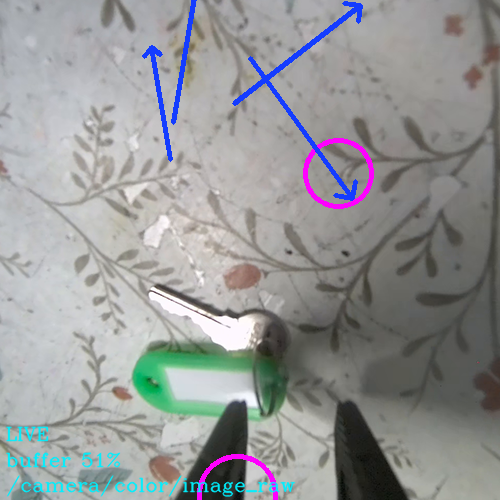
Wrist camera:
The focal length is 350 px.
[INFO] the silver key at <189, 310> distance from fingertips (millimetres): 40
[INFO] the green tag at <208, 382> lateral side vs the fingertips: left
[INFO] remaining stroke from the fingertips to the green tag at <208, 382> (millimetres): 12
